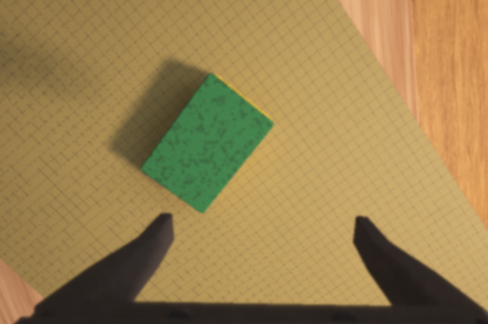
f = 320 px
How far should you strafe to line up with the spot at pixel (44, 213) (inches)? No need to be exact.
left by 8 inches

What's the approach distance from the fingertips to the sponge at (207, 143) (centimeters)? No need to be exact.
12 centimeters

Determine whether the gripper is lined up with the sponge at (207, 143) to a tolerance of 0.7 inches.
no

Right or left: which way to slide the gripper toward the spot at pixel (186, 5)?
left

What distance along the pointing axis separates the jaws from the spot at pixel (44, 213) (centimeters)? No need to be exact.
15 centimeters

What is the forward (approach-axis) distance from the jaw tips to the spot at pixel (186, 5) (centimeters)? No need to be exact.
17 centimeters

